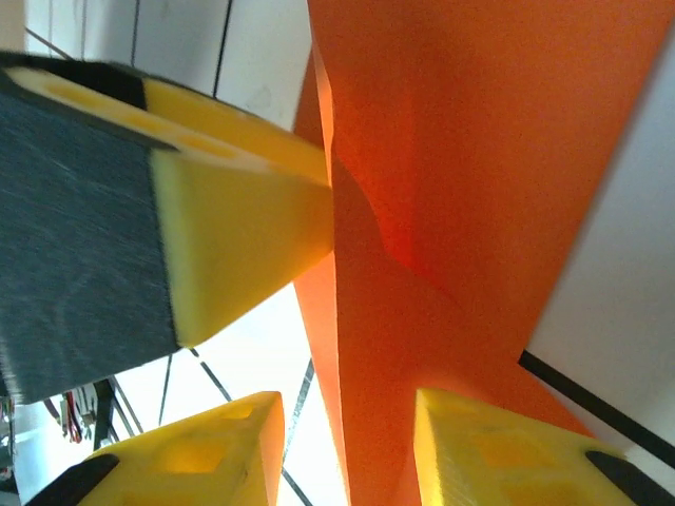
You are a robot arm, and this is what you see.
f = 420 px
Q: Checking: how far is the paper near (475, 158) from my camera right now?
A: 99 mm
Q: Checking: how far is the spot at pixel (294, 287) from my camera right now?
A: 150 mm
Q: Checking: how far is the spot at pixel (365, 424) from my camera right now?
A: 117 mm
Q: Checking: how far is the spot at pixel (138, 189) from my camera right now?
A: 62 mm
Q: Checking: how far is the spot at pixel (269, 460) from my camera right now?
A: 79 mm
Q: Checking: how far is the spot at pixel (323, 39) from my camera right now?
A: 120 mm
